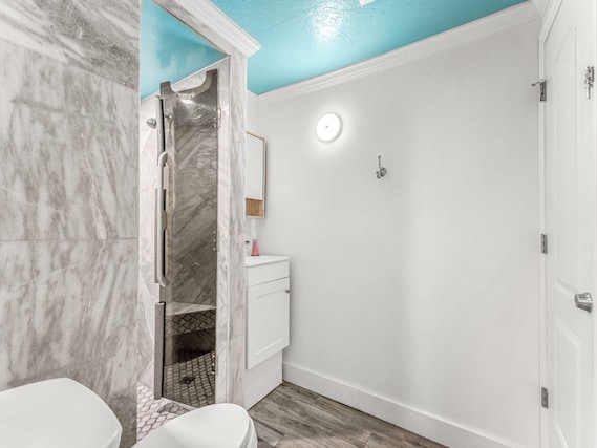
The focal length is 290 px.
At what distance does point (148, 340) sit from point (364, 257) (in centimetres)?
149

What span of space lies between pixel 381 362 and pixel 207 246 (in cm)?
135

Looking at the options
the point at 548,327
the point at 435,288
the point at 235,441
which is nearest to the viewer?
the point at 235,441

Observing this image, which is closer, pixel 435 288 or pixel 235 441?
pixel 235 441

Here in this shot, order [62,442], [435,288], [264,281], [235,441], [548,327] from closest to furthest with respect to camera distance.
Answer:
[62,442] < [235,441] < [548,327] < [435,288] < [264,281]

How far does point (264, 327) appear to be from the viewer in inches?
79.9

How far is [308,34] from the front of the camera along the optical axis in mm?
1706

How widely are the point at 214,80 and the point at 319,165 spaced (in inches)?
36.1

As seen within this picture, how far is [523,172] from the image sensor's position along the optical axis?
148 cm

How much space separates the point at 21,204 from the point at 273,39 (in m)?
1.54

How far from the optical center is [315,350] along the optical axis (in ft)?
7.20

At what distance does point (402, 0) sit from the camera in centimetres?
143

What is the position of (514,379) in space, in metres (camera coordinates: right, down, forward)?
(1.11, 0.80, 1.48)

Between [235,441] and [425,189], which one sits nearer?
[235,441]

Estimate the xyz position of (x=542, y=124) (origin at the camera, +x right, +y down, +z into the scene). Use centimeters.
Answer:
(120, -49, 142)

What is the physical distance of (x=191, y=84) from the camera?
67.6 inches

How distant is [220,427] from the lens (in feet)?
3.54

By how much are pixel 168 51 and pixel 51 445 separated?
1.67 metres

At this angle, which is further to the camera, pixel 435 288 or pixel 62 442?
pixel 435 288

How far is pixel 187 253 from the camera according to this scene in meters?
1.75

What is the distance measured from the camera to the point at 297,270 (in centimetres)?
230

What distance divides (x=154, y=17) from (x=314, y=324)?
2068mm

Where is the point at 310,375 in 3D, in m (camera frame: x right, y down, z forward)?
(0.09, 1.14, 2.19)
